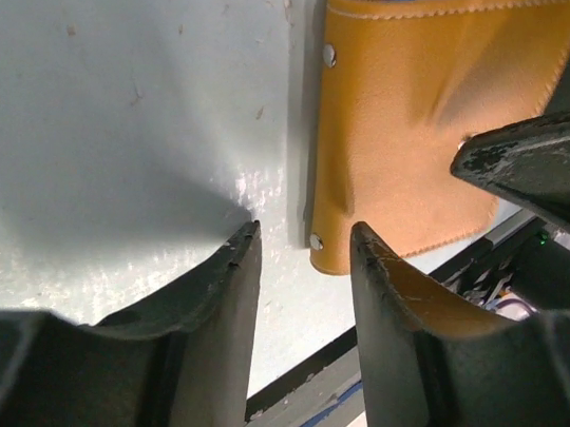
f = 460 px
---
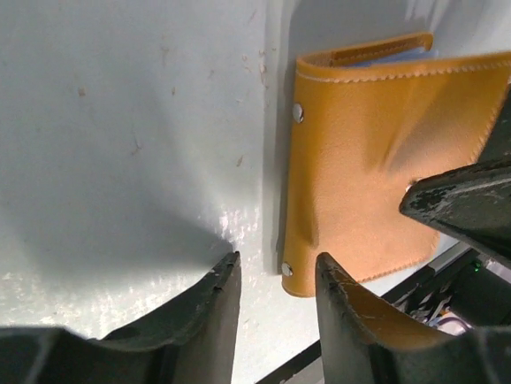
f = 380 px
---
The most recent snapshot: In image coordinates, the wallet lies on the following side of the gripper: right.
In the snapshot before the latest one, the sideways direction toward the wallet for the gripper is right.
